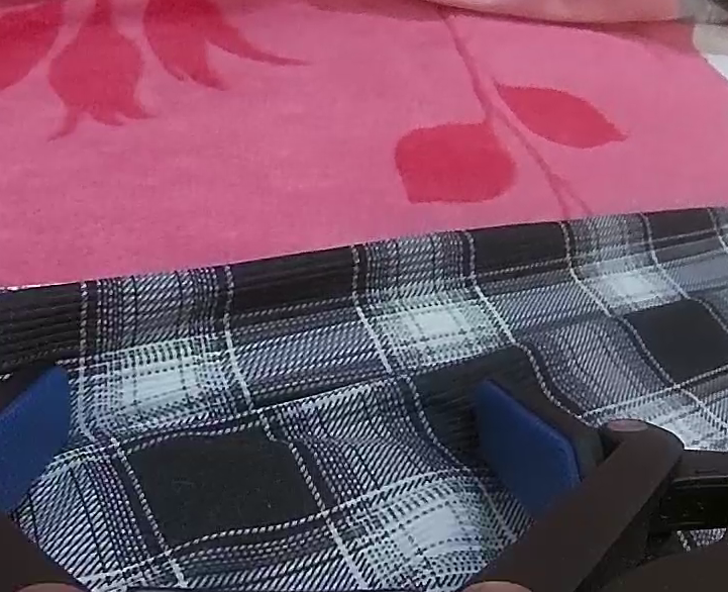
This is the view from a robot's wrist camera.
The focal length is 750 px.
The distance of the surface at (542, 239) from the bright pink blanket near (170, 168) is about 0.111 m.
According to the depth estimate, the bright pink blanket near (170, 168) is 0.219 m from the camera.
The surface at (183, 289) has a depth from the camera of 0.163 m.
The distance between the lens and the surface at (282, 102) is 0.257 m.
